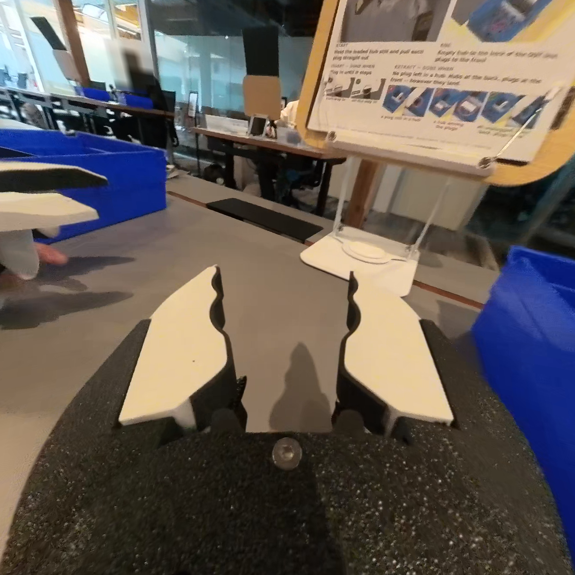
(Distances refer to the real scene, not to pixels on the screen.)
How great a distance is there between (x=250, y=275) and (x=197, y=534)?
0.291 meters

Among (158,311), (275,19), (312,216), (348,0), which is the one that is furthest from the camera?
(275,19)

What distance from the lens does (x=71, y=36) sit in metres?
3.488

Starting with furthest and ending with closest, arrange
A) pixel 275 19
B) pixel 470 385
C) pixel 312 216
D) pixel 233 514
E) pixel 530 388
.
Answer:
pixel 275 19
pixel 312 216
pixel 530 388
pixel 470 385
pixel 233 514

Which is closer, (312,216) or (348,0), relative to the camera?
(348,0)

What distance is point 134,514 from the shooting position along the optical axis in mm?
41

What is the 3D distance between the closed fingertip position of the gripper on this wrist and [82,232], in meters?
0.365

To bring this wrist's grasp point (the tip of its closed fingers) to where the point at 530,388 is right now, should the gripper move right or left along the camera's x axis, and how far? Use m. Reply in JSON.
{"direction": "right", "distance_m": 0.161}

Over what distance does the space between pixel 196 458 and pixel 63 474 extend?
0.027 m

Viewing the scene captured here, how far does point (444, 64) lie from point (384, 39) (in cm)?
8.4

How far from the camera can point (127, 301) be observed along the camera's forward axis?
247 mm

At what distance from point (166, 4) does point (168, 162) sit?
3.262 metres

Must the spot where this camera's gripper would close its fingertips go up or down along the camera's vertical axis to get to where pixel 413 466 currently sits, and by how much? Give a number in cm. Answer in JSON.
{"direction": "down", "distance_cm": 4.5}

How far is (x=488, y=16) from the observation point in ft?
0.870

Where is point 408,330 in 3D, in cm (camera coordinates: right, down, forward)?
(4.2, 1.5, 8.4)

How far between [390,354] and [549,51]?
0.401m

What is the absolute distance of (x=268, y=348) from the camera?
22.2 cm

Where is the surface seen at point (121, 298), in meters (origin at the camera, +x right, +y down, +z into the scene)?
(-0.172, 0.011, 0.250)

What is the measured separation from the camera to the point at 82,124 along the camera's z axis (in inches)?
131.61

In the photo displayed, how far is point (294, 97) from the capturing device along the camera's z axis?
143.52 inches

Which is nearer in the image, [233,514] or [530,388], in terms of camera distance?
[233,514]

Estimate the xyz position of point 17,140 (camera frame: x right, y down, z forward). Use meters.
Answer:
(-0.438, -0.239, 0.392)

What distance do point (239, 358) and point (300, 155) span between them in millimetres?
1742

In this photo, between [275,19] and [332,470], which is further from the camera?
[275,19]

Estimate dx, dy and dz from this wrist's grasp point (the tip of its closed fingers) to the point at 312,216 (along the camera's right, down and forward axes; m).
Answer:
(0.059, -0.156, 0.427)

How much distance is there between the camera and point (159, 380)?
0.067m

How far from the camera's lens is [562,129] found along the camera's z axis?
25.8cm
